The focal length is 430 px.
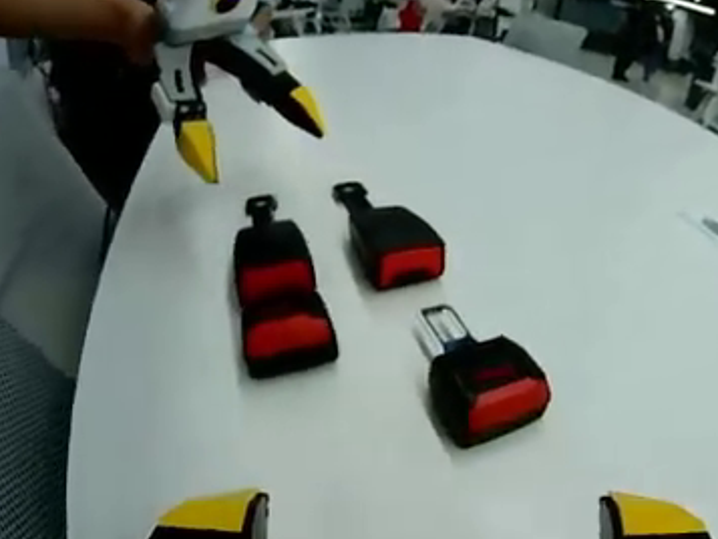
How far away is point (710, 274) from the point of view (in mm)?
302

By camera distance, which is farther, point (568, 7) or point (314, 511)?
point (568, 7)

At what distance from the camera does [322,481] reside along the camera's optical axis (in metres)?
0.181

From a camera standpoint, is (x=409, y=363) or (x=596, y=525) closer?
(x=596, y=525)

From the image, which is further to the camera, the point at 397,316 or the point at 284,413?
the point at 397,316

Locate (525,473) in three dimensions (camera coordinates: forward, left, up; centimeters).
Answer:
(17.8, -7.8, -9.9)

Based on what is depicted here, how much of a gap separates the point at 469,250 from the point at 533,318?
0.276 feet

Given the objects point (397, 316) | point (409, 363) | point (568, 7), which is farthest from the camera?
point (568, 7)

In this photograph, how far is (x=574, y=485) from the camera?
0.169m

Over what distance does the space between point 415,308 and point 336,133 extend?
0.340 metres

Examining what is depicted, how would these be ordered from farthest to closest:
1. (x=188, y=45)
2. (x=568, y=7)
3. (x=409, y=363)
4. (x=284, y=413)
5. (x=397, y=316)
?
(x=568, y=7) → (x=188, y=45) → (x=397, y=316) → (x=409, y=363) → (x=284, y=413)

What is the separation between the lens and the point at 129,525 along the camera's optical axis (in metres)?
0.156

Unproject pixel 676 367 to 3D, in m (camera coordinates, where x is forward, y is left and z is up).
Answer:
(0.221, -0.209, -0.064)

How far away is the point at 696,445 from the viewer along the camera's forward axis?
0.173 metres

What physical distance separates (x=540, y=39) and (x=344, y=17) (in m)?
4.791

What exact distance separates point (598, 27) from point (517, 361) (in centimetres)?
611.8

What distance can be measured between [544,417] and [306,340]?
13.4 centimetres

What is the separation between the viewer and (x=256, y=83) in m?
0.337

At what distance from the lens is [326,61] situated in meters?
0.998

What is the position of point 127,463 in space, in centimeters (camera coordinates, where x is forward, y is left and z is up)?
(18.3, 12.4, -9.7)

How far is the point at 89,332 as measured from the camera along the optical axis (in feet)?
0.845

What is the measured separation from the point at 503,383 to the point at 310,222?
0.732ft

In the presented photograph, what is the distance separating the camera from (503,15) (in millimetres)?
4869
